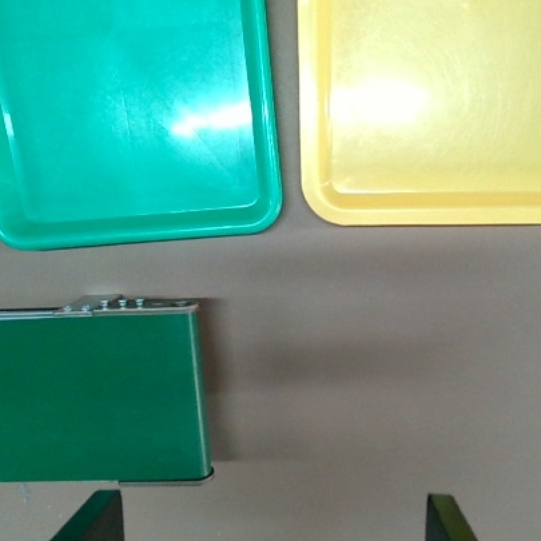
Up/down to aim the gripper at the green tray at 118,112 (camera frame): up
the yellow tray at 457,110 z-depth: 17 inches
sideways alignment to the green tray at 118,112: left 6 inches
horizontal and vertical end effector correction for the yellow tray at 457,110: right 5 inches, then up 8 inches
the green tray at 118,112 forward distance from tips along the tool axis: 12 inches
